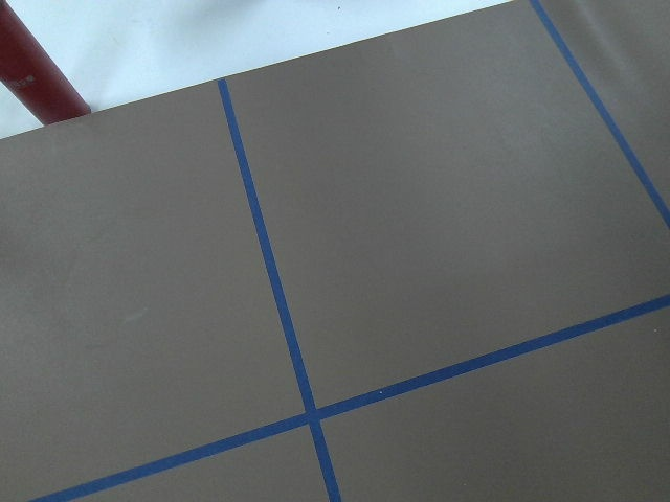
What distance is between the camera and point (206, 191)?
0.528m

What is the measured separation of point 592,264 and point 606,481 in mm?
199

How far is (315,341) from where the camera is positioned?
468mm

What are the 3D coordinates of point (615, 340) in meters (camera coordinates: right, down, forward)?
(0.263, 0.082, 0.456)

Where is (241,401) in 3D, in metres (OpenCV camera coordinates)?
(-0.087, 0.138, 0.451)

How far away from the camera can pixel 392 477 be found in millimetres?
424

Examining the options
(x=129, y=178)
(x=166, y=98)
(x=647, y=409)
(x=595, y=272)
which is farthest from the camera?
(x=166, y=98)

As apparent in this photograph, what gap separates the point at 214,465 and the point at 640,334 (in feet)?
1.354

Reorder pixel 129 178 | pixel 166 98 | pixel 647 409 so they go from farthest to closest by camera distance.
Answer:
pixel 166 98 → pixel 129 178 → pixel 647 409

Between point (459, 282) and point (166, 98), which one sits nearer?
point (459, 282)

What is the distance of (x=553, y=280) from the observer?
47.8 centimetres

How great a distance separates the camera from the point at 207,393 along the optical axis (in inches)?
17.89

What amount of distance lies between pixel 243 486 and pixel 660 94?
1.982 feet

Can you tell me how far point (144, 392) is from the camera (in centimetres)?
45.7

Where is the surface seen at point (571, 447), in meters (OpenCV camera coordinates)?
(0.208, 0.171, 0.427)

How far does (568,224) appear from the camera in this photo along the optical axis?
49.8 centimetres

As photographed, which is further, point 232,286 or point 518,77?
point 518,77

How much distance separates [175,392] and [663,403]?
446 millimetres

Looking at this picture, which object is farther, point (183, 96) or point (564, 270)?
point (183, 96)

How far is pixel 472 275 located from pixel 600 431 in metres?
0.176

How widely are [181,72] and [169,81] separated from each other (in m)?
0.022

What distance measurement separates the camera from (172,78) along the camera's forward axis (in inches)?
27.44

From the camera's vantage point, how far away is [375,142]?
541 millimetres
